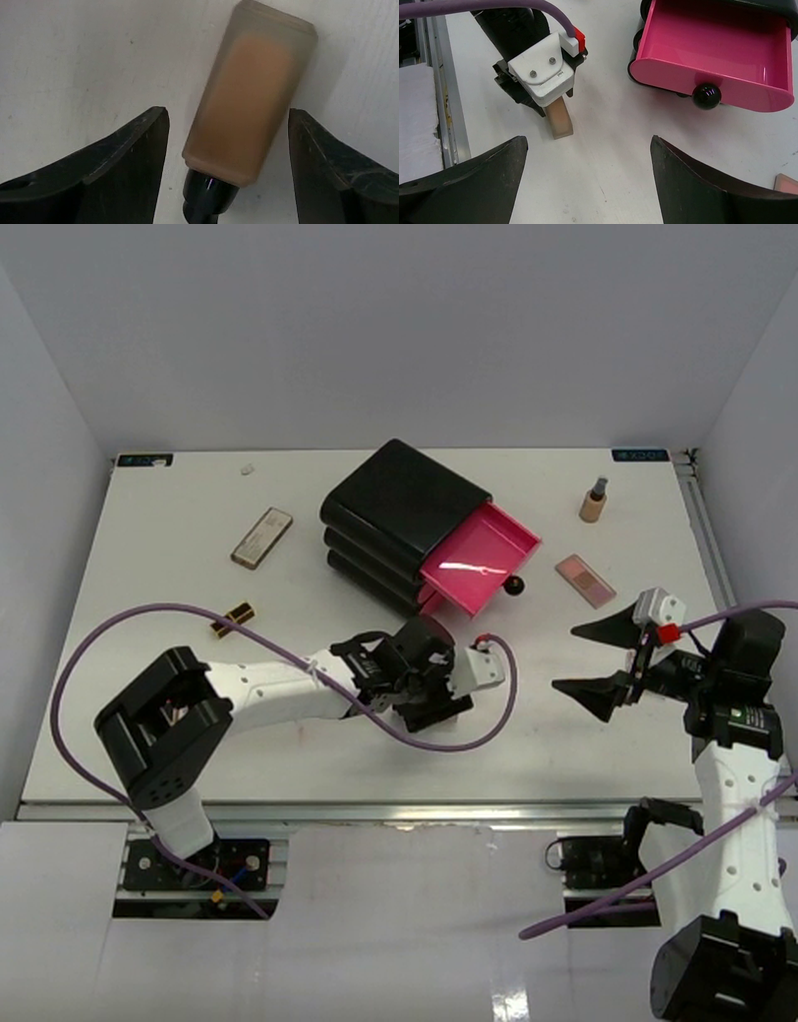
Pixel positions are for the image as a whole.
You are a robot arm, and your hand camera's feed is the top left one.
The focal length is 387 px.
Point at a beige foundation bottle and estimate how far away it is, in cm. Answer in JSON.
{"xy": [247, 95], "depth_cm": 14.3}
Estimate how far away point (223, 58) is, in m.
0.144
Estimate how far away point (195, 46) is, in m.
0.174
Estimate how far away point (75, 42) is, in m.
0.183
